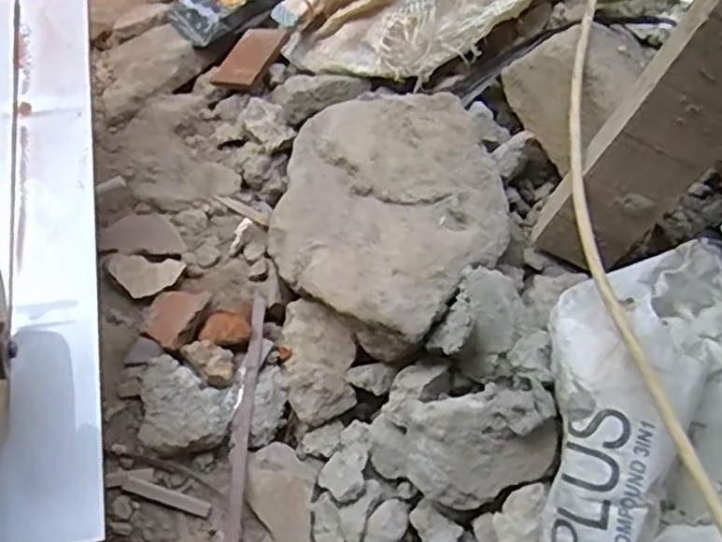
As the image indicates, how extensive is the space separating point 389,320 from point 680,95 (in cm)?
20.6

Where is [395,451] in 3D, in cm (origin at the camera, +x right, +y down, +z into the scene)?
(2.3, 11.8, 45.1)

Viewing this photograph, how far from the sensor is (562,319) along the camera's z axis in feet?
1.341

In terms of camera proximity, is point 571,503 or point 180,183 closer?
point 571,503

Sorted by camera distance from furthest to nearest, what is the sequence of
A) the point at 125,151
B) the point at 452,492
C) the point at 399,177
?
the point at 125,151 > the point at 399,177 > the point at 452,492

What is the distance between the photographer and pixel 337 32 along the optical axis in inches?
22.82

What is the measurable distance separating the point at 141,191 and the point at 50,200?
0.383 feet

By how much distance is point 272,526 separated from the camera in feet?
1.527

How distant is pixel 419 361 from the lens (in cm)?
47.0

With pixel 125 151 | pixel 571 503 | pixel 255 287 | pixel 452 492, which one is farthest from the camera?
pixel 125 151

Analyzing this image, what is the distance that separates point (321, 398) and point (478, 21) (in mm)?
312

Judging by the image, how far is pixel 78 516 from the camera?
14.83 inches

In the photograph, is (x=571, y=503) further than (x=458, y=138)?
No

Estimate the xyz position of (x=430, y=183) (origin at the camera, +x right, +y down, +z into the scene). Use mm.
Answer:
(47, -60, 474)

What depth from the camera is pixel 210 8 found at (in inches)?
26.79

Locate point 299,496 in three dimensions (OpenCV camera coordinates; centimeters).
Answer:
(-4.1, 15.0, 45.9)

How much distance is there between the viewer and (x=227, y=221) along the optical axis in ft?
1.845

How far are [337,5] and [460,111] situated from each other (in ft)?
0.515

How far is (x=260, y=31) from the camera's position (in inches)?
25.39

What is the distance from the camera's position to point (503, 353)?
428mm

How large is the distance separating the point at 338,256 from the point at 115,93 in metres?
0.290

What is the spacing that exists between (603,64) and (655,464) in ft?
0.911
